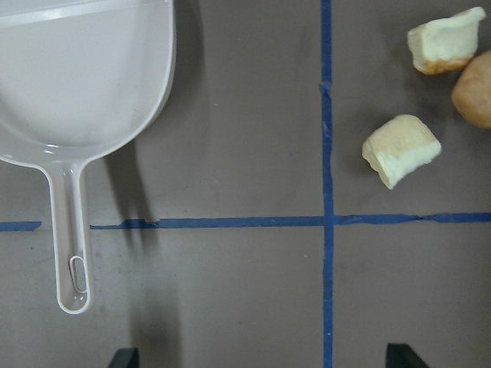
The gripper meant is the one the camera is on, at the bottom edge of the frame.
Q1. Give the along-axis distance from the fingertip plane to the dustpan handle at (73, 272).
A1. Roughly 19.0 centimetres

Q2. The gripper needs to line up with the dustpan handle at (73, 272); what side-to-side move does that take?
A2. Left: 14.7 centimetres

